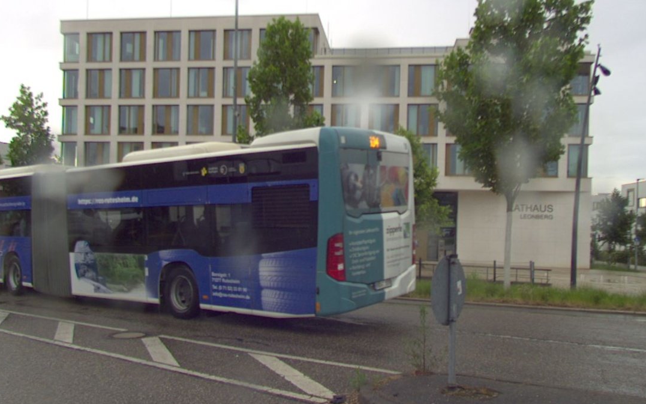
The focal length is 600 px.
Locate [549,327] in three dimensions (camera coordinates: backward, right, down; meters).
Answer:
(-9.61, 3.60, 1.95)

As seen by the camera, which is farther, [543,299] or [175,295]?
[543,299]

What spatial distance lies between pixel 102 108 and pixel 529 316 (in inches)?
1995

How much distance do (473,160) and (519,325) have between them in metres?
6.30

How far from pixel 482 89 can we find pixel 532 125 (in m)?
1.41

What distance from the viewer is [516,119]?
565 inches

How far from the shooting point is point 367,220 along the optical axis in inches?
318

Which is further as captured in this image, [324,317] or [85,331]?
[85,331]

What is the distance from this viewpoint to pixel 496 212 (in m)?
51.5

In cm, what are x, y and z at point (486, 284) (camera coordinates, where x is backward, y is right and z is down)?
(-1502, 406, 202)

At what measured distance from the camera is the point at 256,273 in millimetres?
9231

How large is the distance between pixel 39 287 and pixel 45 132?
14692 millimetres

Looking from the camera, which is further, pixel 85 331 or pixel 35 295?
pixel 35 295

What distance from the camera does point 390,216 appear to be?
26.6ft

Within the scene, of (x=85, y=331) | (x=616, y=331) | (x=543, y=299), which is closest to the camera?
(x=616, y=331)

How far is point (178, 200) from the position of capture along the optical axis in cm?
1017

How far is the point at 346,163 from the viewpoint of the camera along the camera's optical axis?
8.30m

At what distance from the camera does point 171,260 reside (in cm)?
1030

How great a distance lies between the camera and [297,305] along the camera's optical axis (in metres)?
8.81

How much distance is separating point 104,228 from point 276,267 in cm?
626

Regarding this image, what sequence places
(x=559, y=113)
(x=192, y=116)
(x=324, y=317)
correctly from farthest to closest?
(x=192, y=116)
(x=559, y=113)
(x=324, y=317)

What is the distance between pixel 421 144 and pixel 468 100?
6680mm

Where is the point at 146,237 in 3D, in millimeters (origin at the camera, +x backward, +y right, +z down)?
(-13866, -4134, 808)
